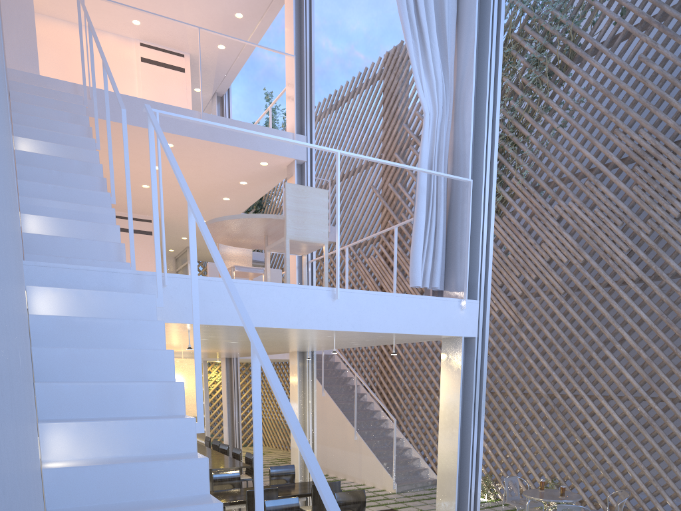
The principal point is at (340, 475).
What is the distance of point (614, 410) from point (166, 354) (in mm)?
3276

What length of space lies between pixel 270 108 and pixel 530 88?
2.03 meters

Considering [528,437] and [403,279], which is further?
[403,279]

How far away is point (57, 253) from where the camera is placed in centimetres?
212

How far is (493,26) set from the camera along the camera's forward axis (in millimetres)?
2327

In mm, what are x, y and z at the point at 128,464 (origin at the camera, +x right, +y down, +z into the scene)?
(-493, -25, 1269)

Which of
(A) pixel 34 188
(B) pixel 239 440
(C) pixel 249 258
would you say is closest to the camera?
(A) pixel 34 188

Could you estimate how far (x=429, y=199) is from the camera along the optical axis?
8.07 feet

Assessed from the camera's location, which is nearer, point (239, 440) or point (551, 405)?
point (551, 405)

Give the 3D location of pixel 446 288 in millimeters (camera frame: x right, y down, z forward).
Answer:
(500, -882, 2581)

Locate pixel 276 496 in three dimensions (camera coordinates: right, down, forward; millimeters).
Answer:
(-370, 118, 3154)

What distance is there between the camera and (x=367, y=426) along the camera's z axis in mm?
5599

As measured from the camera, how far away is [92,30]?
263 centimetres

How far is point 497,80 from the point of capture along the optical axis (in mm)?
2381

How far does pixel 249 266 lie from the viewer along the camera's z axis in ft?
10.1

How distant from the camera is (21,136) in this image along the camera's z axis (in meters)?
2.64

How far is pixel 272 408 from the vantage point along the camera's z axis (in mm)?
7881

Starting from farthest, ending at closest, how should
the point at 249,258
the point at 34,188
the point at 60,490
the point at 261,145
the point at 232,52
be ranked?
1. the point at 232,52
2. the point at 261,145
3. the point at 249,258
4. the point at 34,188
5. the point at 60,490

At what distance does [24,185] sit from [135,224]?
321 cm

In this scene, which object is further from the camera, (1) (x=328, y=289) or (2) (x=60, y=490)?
(1) (x=328, y=289)

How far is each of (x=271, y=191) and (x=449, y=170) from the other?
224 inches

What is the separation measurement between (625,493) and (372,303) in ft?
6.91

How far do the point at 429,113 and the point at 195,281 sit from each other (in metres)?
1.66
